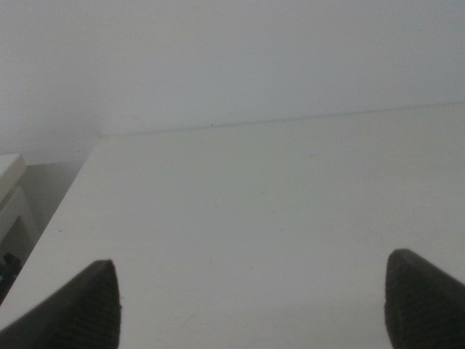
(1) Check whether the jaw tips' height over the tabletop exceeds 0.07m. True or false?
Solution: True
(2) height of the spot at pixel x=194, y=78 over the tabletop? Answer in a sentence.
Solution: Its height is 0.078m.
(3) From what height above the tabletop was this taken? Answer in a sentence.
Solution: The camera is at 0.246m.
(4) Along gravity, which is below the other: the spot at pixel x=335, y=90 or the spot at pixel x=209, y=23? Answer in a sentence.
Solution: The spot at pixel x=335, y=90 is lower.
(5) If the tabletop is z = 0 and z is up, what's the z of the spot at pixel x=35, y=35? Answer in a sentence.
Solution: Its height is 0.158m.
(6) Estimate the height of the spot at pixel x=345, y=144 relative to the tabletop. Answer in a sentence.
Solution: It's 0.000m up.
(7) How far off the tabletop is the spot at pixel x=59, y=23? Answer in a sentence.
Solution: Its height is 0.169m.
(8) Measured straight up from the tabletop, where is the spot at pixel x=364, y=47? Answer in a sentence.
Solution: It's 0.096m up.
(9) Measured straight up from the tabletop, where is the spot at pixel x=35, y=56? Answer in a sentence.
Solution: Its height is 0.130m.
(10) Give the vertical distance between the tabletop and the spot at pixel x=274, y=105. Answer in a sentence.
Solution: It's 0.027m up.
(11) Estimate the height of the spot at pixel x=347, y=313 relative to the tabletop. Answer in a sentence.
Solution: Its height is 0.000m.
